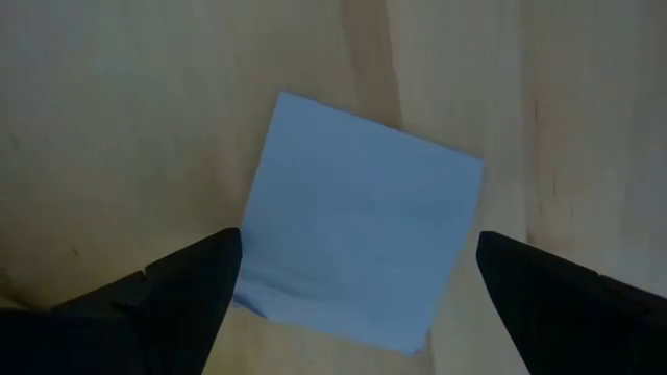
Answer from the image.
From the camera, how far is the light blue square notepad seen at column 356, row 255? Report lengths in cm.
12.4 cm
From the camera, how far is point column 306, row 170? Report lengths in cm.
11.3 cm
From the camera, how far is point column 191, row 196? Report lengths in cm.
11.0 cm
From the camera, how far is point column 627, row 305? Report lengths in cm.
6.1 cm
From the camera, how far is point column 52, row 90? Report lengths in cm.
9.4 cm
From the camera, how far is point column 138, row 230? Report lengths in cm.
11.0 cm
